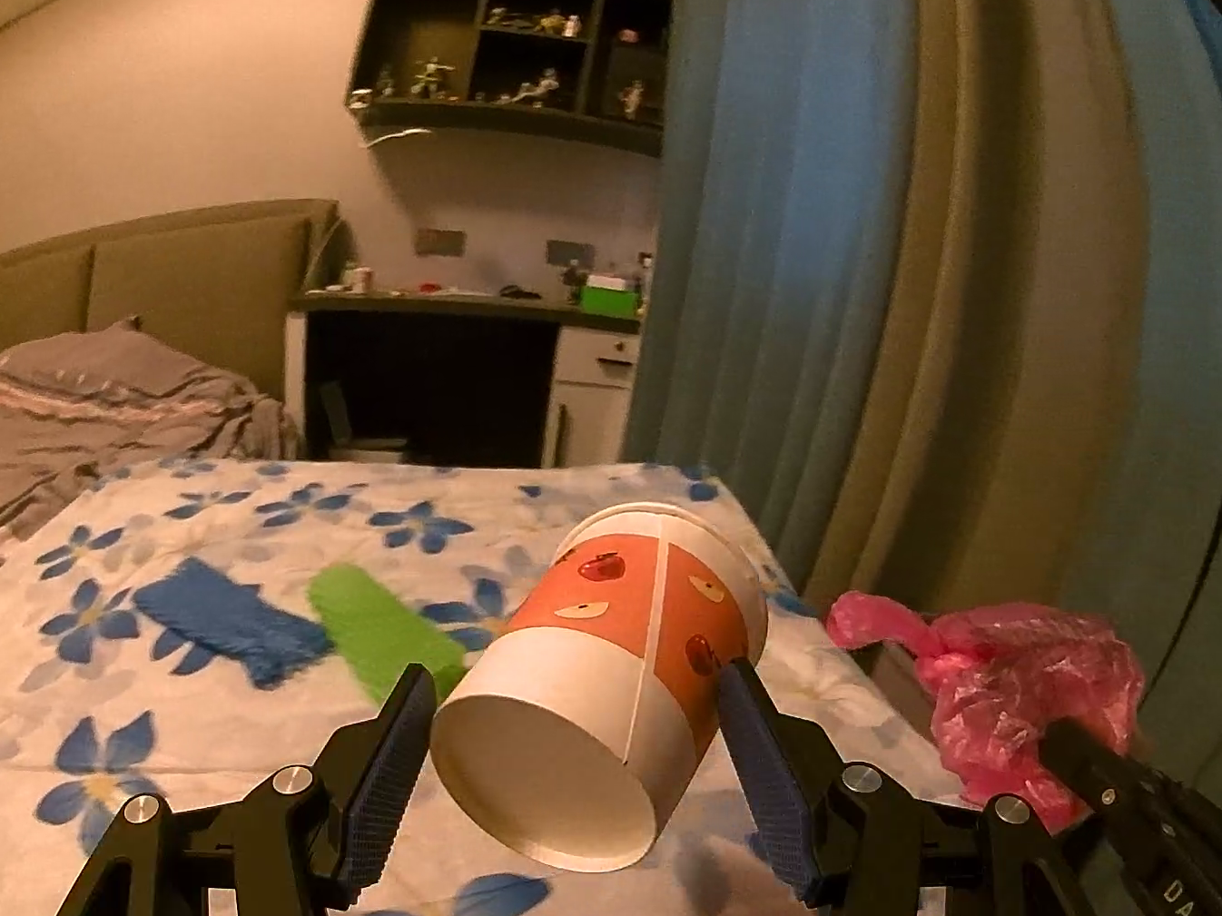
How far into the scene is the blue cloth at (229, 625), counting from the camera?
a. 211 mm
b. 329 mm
b. 329 mm
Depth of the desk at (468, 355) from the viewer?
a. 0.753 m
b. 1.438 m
b. 1.438 m
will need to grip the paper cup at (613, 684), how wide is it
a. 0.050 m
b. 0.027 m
a. 0.050 m
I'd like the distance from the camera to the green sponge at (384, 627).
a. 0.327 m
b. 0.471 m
a. 0.327 m
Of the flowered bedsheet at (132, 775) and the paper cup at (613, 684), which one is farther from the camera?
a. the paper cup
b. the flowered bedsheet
b. the flowered bedsheet
